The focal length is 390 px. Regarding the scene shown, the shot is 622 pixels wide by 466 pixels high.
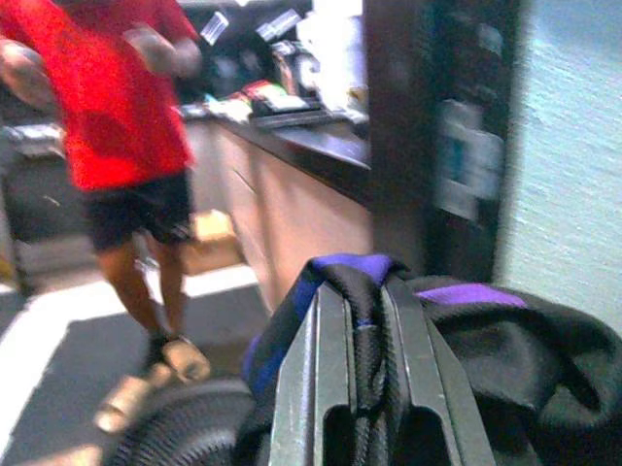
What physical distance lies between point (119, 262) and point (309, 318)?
1.218 m

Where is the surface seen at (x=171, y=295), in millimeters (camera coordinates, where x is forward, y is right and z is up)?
(1322, -469, -226)

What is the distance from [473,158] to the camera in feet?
0.735

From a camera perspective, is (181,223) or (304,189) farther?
(181,223)

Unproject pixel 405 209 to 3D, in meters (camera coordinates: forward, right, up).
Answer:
(0.276, 0.065, 0.013)

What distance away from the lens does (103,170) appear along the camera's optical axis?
1.049m

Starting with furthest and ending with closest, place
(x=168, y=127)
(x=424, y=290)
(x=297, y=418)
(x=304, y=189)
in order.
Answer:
1. (x=168, y=127)
2. (x=304, y=189)
3. (x=424, y=290)
4. (x=297, y=418)

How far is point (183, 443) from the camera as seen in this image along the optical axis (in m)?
0.453

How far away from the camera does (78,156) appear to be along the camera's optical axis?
102.6 cm

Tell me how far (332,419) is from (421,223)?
212 mm

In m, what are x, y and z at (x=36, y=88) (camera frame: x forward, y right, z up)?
(0.937, -0.653, 0.331)

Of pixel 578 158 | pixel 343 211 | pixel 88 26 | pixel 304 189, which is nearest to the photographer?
pixel 578 158

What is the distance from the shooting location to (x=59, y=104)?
979 millimetres

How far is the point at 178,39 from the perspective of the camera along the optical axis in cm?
106.7

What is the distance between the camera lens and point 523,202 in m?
0.216

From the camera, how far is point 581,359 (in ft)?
0.338

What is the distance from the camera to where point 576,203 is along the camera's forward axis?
0.715 feet

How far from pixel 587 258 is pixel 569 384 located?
16.9cm

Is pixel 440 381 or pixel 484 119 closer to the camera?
pixel 440 381

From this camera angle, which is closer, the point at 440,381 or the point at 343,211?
the point at 440,381

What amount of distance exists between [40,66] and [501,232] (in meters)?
1.109

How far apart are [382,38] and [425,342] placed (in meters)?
0.223

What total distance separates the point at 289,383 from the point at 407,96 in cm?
21.4
